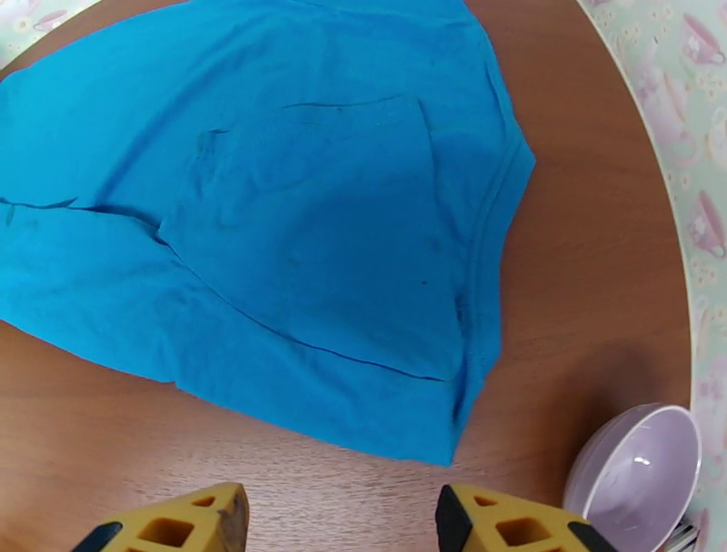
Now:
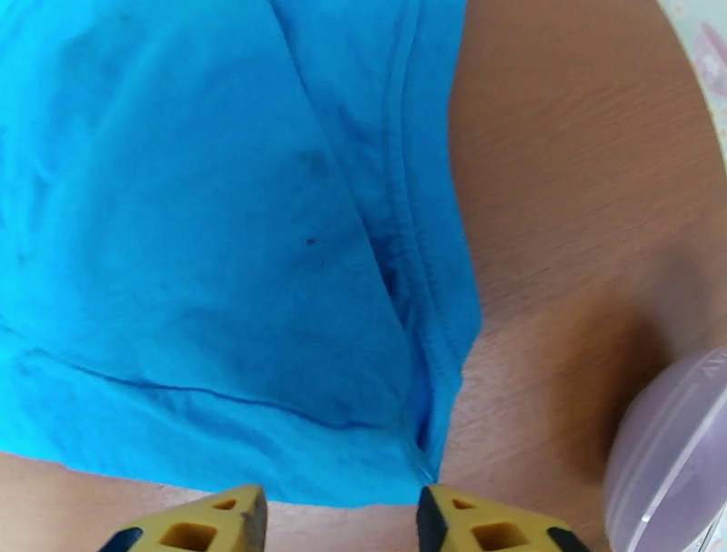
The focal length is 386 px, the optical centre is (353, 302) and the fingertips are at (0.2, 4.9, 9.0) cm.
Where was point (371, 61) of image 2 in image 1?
[472, 199]
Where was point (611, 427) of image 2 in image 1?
[569, 459]
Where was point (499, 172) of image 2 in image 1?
[524, 277]
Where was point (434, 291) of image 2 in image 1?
[479, 329]
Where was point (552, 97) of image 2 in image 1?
[565, 240]
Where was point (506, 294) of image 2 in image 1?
[514, 347]
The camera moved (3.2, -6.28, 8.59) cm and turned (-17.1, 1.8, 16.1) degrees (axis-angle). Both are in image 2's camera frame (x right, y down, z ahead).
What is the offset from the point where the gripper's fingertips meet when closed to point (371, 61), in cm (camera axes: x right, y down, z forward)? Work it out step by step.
Same point in image 1: (472, 199)
Lens distortion: too large to triangulate
Depth ≈ 10.6 cm
Right of the camera ≈ 0.6 cm
Down from the camera ≈ -7.9 cm
From the fingertips = (right, down, depth) − fingertips = (0.6, -7.9, 10.6) − (0.2, 4.9, 9.0) = (0.4, -12.8, 1.6) cm
Is that point where the fingertips would close? no
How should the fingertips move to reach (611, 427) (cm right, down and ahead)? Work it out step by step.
Same point in image 1: (569, 459)
Lens distortion: small
Without the rotation = (569, 459) rotated by (17.1, -1.8, -16.1) degrees = (561, 277)
Shift in y = 277 − 427 = -150 px
Pixels from centre = 277 − 302 = -25 px
Depth = (focal length × move down − pixels from centre × move ahead) ÷ shift = (386 × (-6.28) − (-25) × 8.59) ÷ (-150) = (-2424.08 − (-214.75)) ÷ (-150) = -2209.33 ÷ (-150) = 14.7 cm
Right of the camera ≈ 12.7 cm
Down from the camera ≈ 6.1 cm
From the fingertips = (right, down, depth) − fingertips = (12.7, 6.1, 14.7) − (0.2, 4.9, 9.0) = (12.5, 1.2, 5.7) cm
Is that point where the fingertips would close? no
